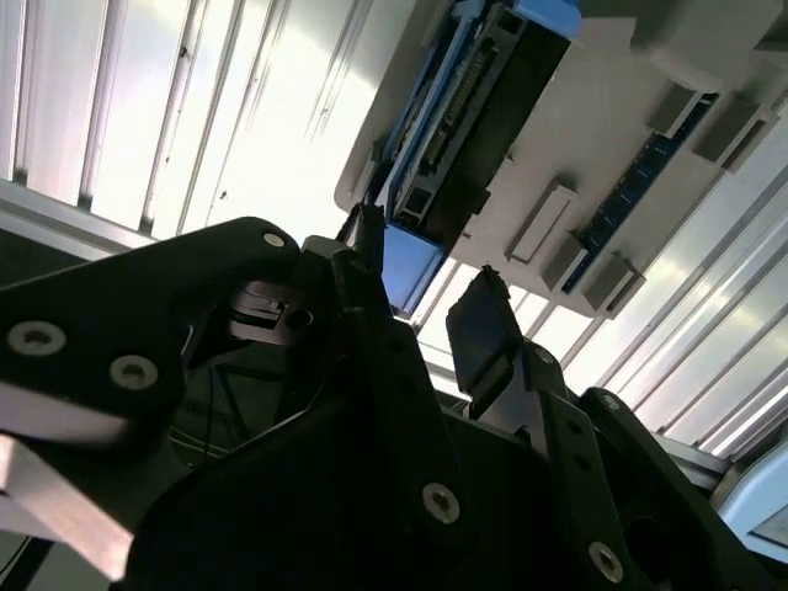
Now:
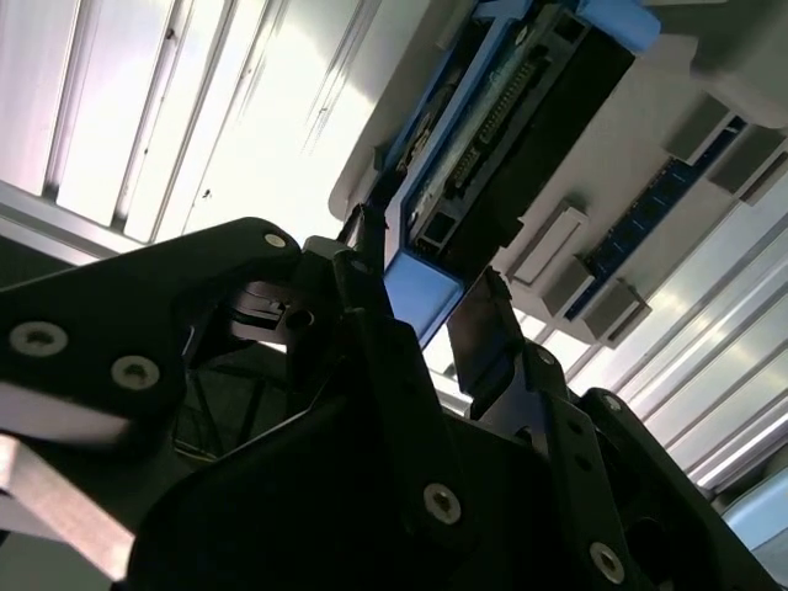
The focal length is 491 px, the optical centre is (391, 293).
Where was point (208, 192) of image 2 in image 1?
[225, 194]
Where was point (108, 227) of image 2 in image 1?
[137, 231]
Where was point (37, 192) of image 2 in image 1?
[73, 203]
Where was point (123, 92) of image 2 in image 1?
[144, 108]
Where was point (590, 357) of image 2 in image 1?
[594, 331]
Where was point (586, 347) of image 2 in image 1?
[589, 321]
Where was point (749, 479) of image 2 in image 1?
[763, 445]
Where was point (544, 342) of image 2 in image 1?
[546, 321]
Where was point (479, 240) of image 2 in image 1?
[453, 209]
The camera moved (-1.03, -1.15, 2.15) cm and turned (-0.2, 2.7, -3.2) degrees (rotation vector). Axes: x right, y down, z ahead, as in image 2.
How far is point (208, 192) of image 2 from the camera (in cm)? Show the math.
In image 1: (225, 194)
Lens distortion: small
With the camera's turn undone = (225, 194) rotated by (0.2, -2.7, 3.2) degrees = (205, 181)
Disparity in y = 181 - 192 = -11 px
Pixels from centre = 181 - 293 = -112 px
Depth = (focal length * move down - pixels from centre * move ahead) / disparity = (491 * (-1.15) - (-112) * 2.15) / (-11) = (-564.65 - (-240.8)) / (-11) = -323.85 / (-11) = 29.4 cm
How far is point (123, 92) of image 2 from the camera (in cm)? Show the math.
In image 1: (144, 108)
Lens distortion: small
With the camera's turn undone = (144, 108) rotated by (0.2, -2.7, 3.2) degrees = (125, 87)
Disparity in y = 87 - 92 = -5 px, too small to triangulate
Depth: about 25.8 cm
